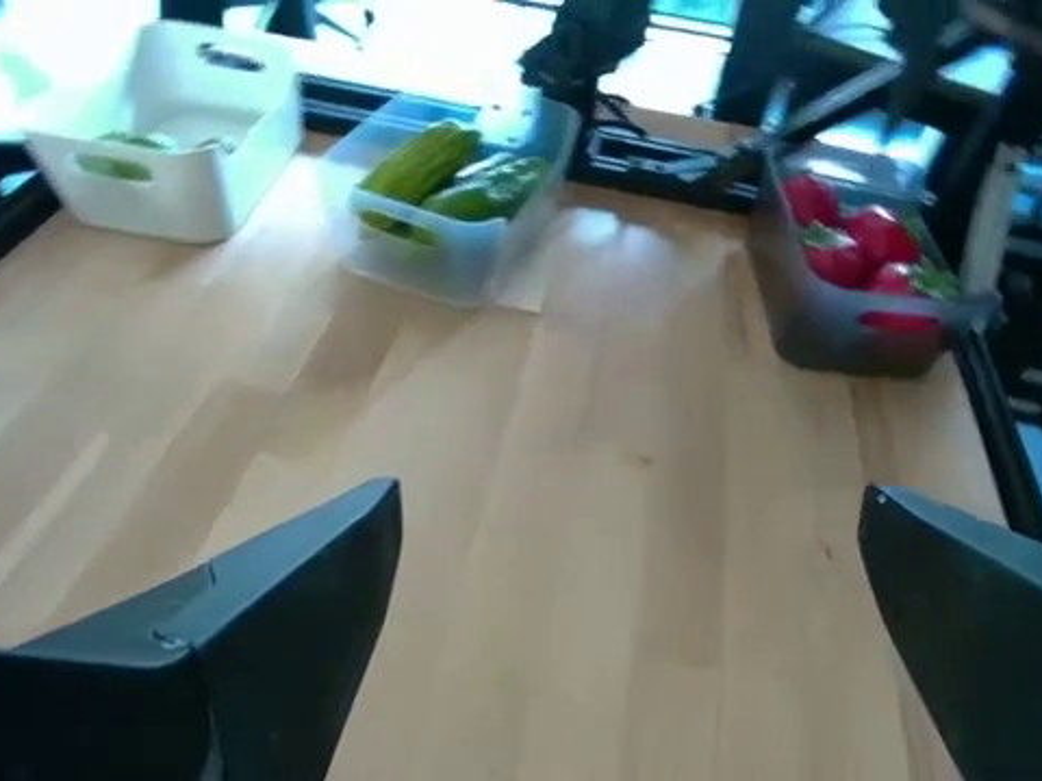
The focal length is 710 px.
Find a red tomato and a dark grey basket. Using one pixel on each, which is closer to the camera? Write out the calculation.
Red tomato: at (808, 194), depth ≈ 55.8 cm
Dark grey basket: at (828, 343), depth ≈ 50.2 cm
Compare the depths: 50.2 < 55.8
Answer: dark grey basket
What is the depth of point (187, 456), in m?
0.407
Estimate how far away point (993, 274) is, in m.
0.568
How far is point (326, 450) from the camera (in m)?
0.423
